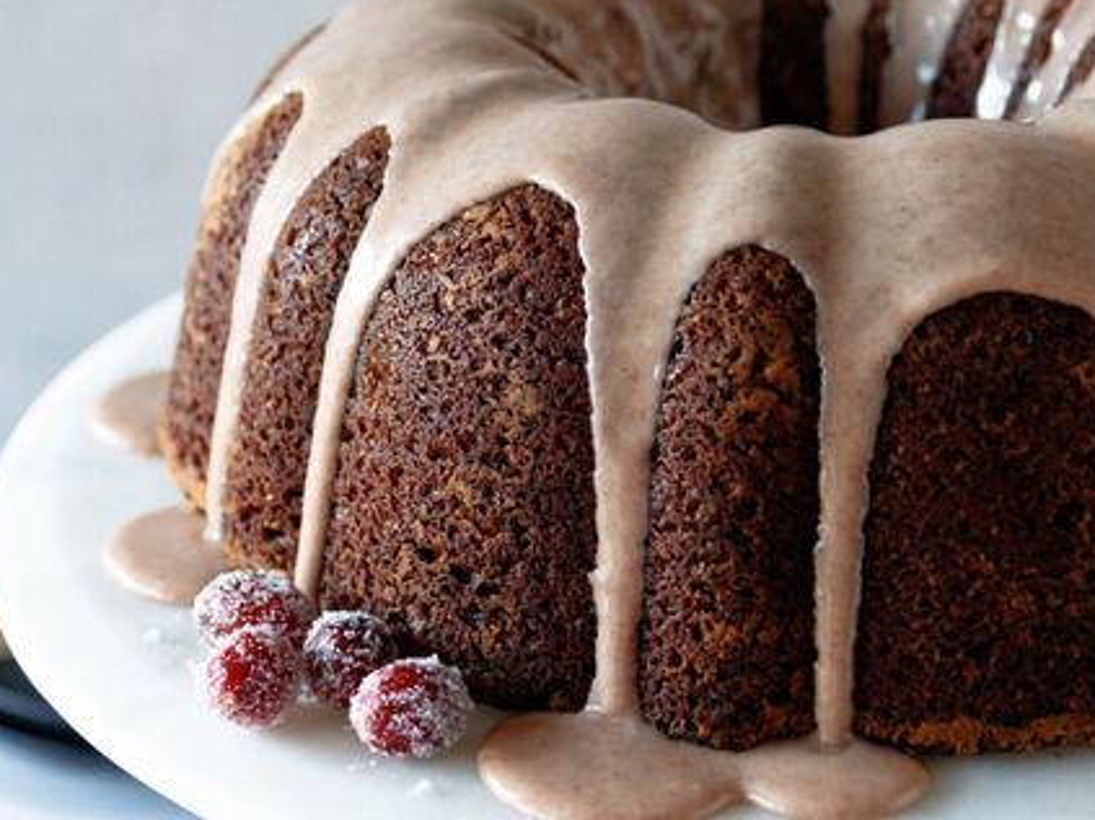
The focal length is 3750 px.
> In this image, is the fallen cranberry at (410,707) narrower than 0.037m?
Yes.
